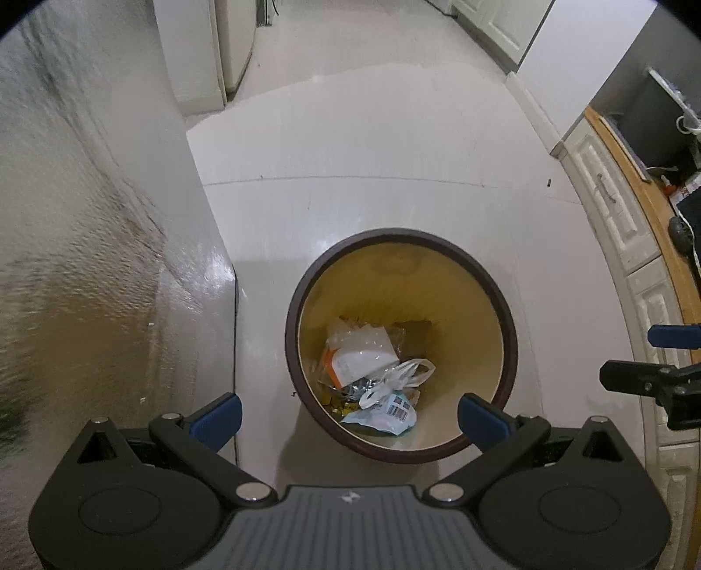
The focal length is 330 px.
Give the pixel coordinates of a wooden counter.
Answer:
[648,210]

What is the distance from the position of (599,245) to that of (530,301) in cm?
41.3

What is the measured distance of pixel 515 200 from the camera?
0.753 m

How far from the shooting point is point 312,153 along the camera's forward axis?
704 millimetres

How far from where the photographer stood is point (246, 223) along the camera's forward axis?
2.043 ft

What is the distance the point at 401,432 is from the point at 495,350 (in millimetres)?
172

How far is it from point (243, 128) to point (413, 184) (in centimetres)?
46.2

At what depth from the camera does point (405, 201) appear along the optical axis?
2.266 feet

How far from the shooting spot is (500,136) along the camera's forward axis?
84.5 centimetres

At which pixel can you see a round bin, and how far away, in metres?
(438, 242), 0.354 metres

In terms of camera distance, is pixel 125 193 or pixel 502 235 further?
pixel 502 235

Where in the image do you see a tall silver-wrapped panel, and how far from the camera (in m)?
[88,262], 0.117 m

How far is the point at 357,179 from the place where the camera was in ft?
2.280

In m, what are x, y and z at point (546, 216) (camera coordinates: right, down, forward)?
(0.546, -0.287, 0.755)

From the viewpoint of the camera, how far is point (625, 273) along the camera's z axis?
2.181 feet

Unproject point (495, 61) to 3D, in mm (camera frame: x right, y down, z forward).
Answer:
(690, -1217, 1062)

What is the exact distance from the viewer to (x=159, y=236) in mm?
206

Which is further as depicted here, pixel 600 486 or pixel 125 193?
pixel 125 193

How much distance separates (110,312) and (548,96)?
4.319 feet

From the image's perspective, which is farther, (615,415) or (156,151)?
(615,415)
